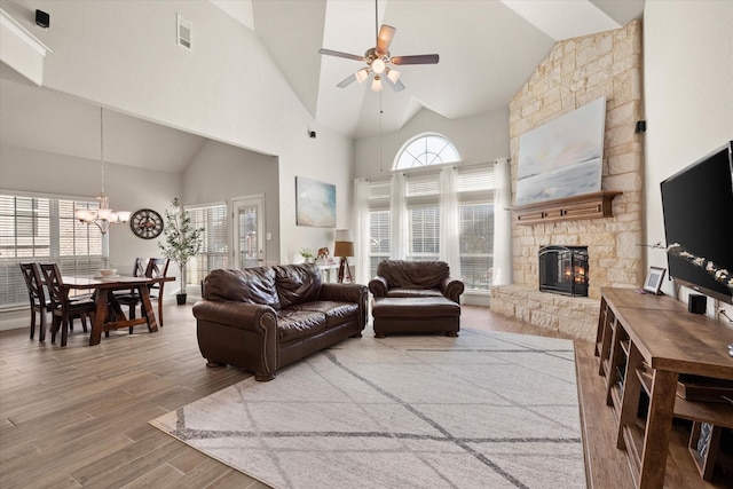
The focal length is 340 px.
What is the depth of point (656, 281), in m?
3.143
